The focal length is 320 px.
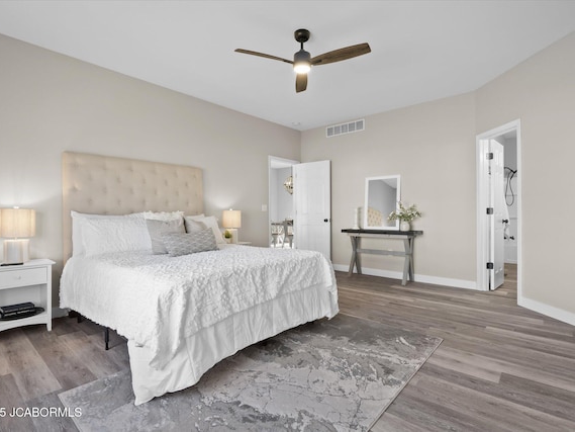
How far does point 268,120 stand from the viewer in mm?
5678

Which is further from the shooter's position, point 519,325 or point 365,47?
point 519,325

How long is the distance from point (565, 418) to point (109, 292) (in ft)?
9.55

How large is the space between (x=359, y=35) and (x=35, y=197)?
11.5 ft

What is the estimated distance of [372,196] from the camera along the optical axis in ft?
17.7

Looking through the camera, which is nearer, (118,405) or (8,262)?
(118,405)

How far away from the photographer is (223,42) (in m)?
3.09

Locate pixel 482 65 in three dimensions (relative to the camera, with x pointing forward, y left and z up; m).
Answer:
(3.59, -2.23, 1.72)

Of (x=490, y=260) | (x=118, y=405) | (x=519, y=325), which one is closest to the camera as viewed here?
(x=118, y=405)

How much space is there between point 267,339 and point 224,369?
0.60 m

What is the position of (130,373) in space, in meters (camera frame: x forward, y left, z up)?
(2.16, 1.06, -1.07)

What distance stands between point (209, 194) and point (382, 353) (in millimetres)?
3291

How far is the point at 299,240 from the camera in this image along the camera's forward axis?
6185 mm

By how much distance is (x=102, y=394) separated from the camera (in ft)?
6.29

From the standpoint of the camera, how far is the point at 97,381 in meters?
2.06

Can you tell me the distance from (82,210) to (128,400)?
231 centimetres

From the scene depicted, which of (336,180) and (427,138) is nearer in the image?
(427,138)

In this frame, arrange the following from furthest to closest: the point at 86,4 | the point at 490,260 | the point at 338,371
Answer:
the point at 490,260 → the point at 86,4 → the point at 338,371

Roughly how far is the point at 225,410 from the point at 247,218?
3.73 meters

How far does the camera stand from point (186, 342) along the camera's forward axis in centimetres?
192

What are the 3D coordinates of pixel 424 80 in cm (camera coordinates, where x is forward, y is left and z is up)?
(398, -174, 171)

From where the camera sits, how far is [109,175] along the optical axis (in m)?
3.64

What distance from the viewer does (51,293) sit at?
302cm
